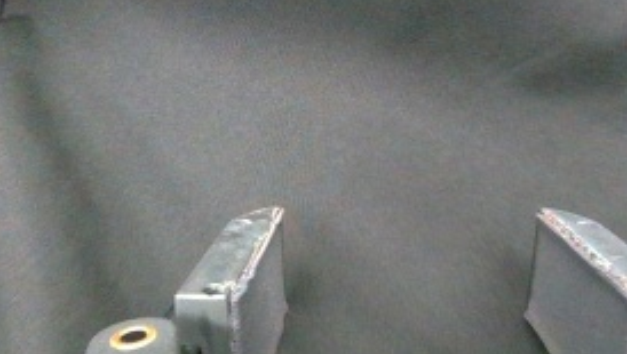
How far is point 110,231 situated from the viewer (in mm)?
165

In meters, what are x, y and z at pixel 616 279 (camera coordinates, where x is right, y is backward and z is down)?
(0.046, -0.070, 0.016)

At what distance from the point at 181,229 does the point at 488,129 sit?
10.2 cm

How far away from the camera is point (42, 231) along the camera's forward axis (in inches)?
6.59

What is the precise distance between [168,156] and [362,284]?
8.0 cm

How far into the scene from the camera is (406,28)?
6.79 inches

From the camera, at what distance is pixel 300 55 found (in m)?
0.180

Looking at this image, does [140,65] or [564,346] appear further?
[140,65]

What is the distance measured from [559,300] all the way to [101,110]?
16.0cm

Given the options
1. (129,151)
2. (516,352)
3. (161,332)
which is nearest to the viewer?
(161,332)

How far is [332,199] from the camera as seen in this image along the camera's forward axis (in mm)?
155

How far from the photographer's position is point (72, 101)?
187mm

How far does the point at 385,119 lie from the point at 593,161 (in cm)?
6.6

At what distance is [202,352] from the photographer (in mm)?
67

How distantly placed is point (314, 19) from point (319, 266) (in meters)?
0.091

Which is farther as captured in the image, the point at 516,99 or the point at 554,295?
the point at 516,99

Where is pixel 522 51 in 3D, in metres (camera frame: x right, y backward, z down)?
(0.069, -0.160, -0.041)

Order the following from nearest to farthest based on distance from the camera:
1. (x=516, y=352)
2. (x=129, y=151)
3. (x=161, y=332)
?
1. (x=161, y=332)
2. (x=516, y=352)
3. (x=129, y=151)

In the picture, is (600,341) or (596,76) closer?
(600,341)

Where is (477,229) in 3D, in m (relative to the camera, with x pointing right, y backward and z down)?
(0.048, -0.142, 0.015)

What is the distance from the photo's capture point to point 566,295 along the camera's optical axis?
83 mm

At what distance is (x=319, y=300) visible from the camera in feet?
0.451

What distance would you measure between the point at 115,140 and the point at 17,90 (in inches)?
1.83
